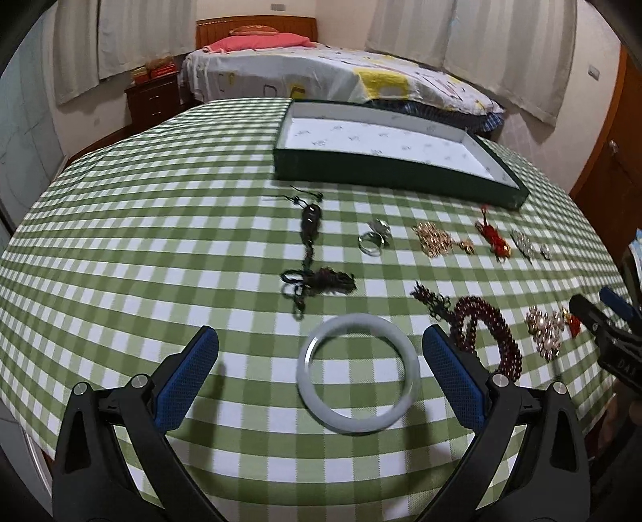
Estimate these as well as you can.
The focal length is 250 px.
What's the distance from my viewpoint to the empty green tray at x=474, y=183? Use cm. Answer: 23.3 cm
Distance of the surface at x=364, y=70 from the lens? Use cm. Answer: 50.9 cm
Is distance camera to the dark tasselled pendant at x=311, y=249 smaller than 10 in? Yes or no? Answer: yes
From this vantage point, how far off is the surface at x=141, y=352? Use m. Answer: 0.117 m
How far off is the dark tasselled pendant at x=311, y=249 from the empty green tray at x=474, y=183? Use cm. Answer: 20.5 cm
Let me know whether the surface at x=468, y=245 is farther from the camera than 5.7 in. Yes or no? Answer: yes
